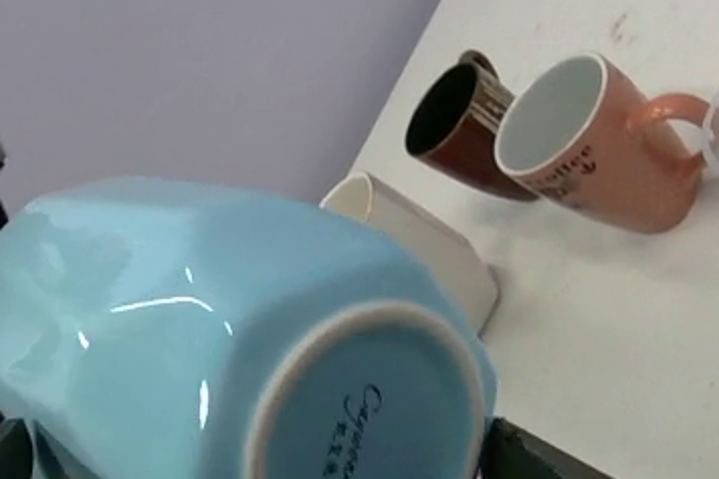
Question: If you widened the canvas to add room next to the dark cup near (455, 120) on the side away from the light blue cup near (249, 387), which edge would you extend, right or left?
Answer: right

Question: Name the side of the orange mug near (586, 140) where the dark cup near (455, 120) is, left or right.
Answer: left

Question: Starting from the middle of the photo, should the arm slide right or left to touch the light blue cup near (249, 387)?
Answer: left

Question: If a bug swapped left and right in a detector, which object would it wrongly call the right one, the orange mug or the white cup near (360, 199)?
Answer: the white cup

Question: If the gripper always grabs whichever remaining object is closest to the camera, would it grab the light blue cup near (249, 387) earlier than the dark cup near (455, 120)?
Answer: yes

